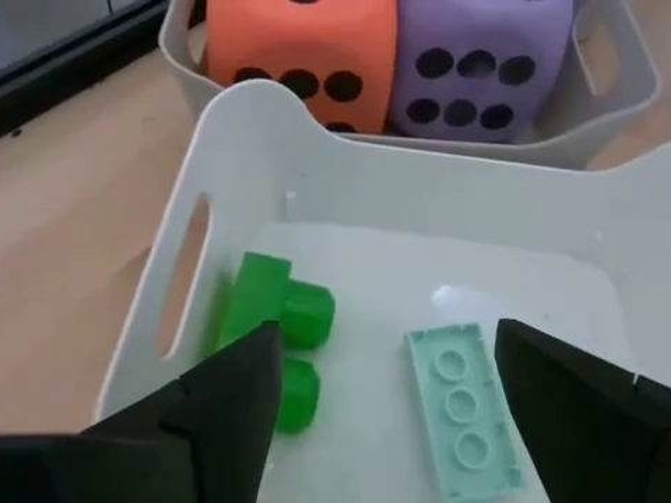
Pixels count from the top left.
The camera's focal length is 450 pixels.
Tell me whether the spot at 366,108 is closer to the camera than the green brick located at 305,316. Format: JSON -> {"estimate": false}
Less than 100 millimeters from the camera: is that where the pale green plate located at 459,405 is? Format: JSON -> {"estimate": false}
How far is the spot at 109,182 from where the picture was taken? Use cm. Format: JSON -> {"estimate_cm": 23.3}
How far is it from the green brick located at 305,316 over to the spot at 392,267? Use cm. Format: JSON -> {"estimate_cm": 5.9}
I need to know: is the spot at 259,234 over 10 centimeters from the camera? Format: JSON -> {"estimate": true}
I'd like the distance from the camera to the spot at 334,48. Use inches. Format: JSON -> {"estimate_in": 7.1}
